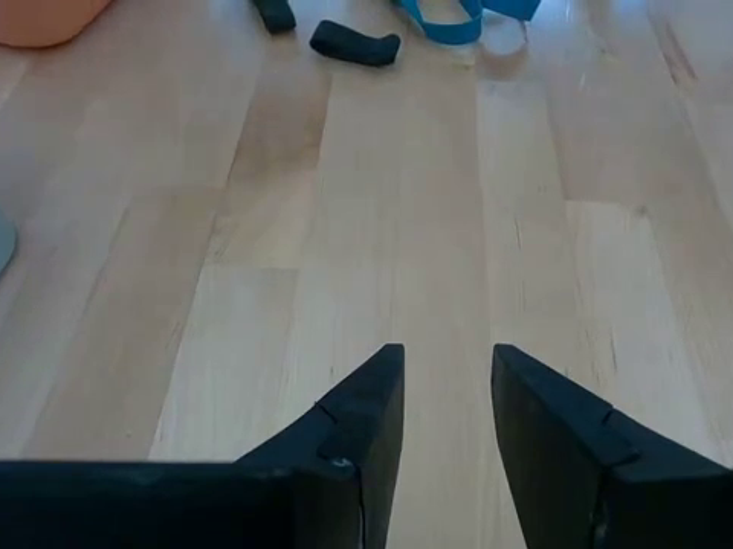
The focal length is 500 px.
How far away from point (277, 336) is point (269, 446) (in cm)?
16.3

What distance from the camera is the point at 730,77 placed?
0.322 metres

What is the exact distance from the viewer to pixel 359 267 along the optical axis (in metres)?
0.242

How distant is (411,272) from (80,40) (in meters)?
0.271

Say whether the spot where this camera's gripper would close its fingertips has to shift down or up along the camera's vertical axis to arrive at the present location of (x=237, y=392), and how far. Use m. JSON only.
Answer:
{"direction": "down", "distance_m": 0.029}

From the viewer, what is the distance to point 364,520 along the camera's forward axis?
0.061 meters

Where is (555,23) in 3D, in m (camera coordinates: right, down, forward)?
(0.138, -0.184, 0.351)

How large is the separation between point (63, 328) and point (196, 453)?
8.6 cm

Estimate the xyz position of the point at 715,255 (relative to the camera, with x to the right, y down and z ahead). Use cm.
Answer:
(18.4, -1.0, 24.5)

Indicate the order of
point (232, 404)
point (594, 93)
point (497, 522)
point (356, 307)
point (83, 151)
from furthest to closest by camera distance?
1. point (594, 93)
2. point (83, 151)
3. point (356, 307)
4. point (232, 404)
5. point (497, 522)

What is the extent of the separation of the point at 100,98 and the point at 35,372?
0.564 feet

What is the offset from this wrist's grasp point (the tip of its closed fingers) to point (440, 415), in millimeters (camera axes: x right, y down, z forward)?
(12, 39, 96)

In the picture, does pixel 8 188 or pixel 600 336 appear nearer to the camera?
pixel 600 336

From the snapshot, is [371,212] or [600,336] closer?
[600,336]

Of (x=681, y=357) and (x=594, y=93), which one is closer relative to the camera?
(x=681, y=357)

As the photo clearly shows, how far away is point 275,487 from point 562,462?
0.049 m

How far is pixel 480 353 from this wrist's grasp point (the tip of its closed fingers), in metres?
0.116

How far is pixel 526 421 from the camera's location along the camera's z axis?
0.266ft

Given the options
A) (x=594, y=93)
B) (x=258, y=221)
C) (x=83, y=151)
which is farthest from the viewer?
(x=594, y=93)

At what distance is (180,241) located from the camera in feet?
0.824

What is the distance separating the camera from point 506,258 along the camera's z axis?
0.245m

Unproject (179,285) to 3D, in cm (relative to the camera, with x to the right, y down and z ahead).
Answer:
(-8.7, 0.5, 23.8)

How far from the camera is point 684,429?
0.653 ft

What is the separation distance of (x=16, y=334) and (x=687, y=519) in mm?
258

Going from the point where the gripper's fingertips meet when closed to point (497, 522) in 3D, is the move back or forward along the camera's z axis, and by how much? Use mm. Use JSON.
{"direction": "forward", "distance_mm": 75}

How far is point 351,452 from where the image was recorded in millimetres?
61

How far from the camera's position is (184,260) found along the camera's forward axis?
9.67 inches
